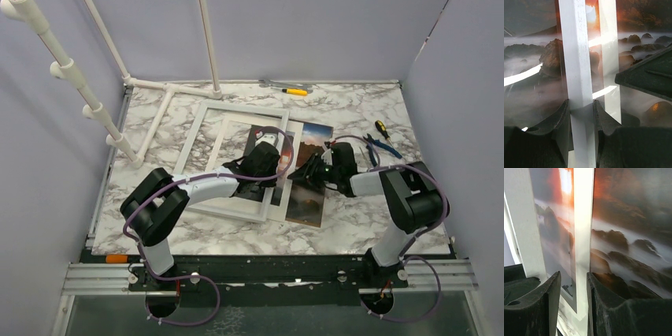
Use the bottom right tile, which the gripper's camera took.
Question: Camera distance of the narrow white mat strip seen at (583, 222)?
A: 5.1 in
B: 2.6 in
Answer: A

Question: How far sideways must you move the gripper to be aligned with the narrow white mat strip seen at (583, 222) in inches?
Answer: right: 0.4 in

